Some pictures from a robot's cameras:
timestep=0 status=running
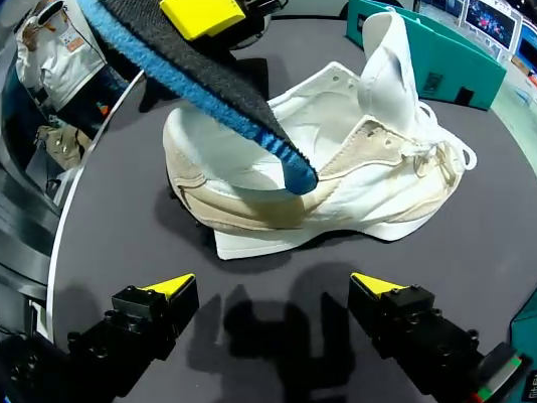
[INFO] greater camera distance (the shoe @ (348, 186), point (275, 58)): Point (275, 58)
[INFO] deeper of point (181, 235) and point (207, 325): Point (181, 235)
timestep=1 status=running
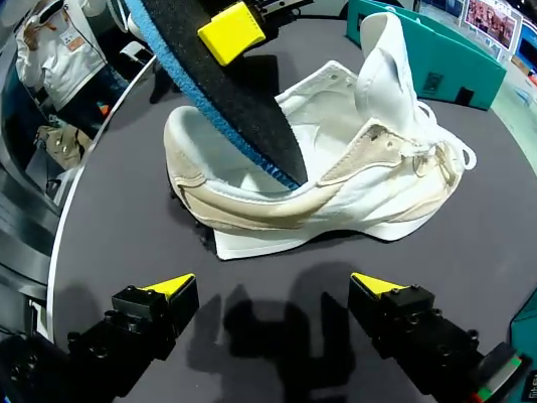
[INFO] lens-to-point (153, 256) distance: 19.1 cm
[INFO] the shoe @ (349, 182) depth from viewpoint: 11.2 cm
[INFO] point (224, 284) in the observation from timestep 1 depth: 17.2 cm
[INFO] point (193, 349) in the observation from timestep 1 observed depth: 14.4 cm
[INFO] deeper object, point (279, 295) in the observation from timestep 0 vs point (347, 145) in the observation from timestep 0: Point (279, 295) in the observation from timestep 0
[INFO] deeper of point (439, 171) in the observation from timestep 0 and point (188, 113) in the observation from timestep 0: Point (439, 171) in the observation from timestep 0
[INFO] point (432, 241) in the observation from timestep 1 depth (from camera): 16.6 cm
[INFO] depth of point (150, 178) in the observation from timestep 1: 24.3 cm
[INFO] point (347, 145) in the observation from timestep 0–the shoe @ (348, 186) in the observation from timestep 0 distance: 2.5 cm
